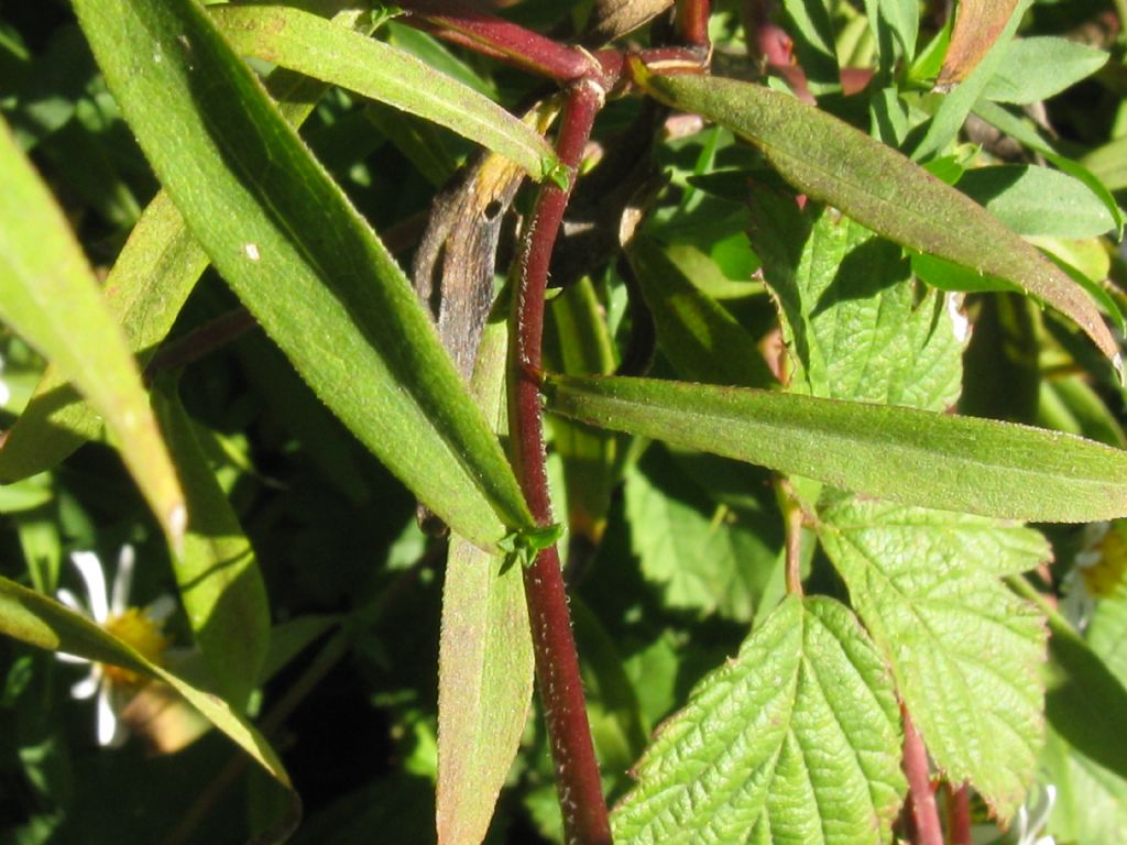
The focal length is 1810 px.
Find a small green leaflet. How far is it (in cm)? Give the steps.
Location: (951, 634)
Edge pixels: (886, 503), (1024, 798)
Apparent span = sqrt((1024 - 886)^2 + (798 - 503)^2) = 326 px
Physical span: about 3.9 cm
Distance from the camera = focal length * physical span / apparent span = 1810 * 3.9 / 326 = 21.7 cm
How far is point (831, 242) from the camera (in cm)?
21.0
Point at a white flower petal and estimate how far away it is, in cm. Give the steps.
Location: (92, 582)
Edge pixels: (84, 552), (104, 621)
Apparent span = sqrt((104 - 84)^2 + (621 - 552)^2) = 72 px
Physical span: about 1.0 cm
Distance from the camera = focal length * physical span / apparent span = 1810 * 1.0 / 72 = 25.1 cm
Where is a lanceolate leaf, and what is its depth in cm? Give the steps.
Location: (877, 189)
Edge pixels: (637, 64), (1117, 348)
Apparent span = sqrt((1117 - 637)^2 + (348 - 64)^2) = 558 px
Physical span: about 5.5 cm
Distance from the camera = focal length * physical span / apparent span = 1810 * 5.5 / 558 = 17.8 cm
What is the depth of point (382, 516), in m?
0.283
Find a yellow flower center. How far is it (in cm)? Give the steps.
Location: (137, 640)
Edge pixels: (126, 683), (140, 611)
Apparent span = sqrt((140 - 126)^2 + (683 - 611)^2) = 73 px
Physical span: about 1.1 cm
Distance from the camera = focal length * physical span / apparent span = 1810 * 1.1 / 73 = 27.3 cm
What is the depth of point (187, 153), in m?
0.158
